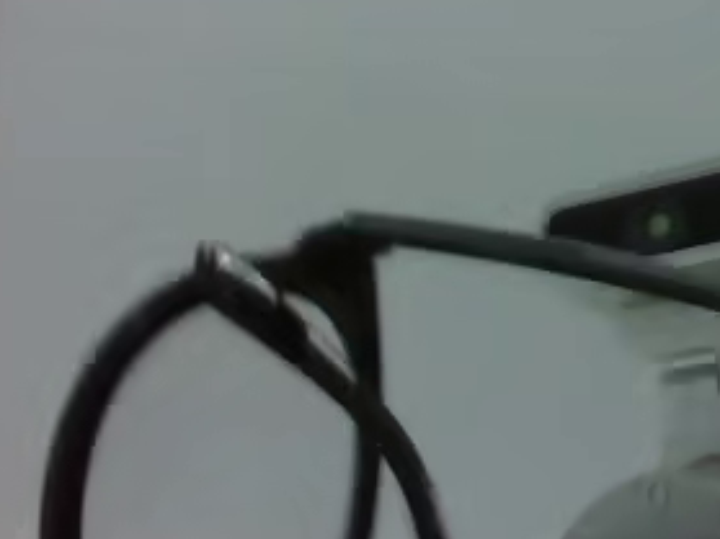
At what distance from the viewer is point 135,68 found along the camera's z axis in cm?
80.2

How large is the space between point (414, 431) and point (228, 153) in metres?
0.167

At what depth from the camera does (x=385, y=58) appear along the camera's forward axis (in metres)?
0.775

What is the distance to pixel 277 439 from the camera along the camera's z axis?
78.1 centimetres

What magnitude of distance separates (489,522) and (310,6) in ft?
0.882

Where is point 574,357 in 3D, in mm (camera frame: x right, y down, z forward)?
(103, 42, 751)

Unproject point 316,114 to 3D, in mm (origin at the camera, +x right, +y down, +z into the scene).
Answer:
(-22, -77, 782)

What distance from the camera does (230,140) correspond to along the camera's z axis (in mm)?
791

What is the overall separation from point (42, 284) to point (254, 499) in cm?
15.3

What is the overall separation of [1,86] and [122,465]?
7.95 inches

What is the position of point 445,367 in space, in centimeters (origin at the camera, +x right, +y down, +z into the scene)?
(4.1, 4.8, 76.4)

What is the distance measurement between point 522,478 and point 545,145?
0.162 meters

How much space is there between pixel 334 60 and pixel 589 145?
0.134 meters

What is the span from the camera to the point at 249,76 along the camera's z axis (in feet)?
2.590

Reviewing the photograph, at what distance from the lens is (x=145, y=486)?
2.608 ft

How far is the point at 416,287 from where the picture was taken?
2.520 ft

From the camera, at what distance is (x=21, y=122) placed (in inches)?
32.06

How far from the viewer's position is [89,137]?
0.807 m
